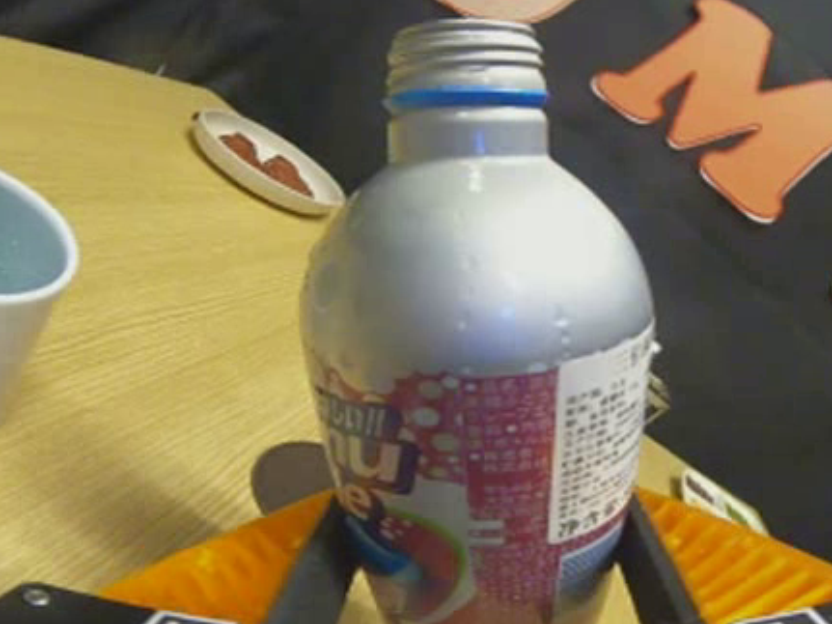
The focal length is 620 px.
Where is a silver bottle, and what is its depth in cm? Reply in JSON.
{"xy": [475, 296], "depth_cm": 9.5}
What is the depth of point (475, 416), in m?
0.10
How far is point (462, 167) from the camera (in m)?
0.10
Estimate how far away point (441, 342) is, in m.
0.10
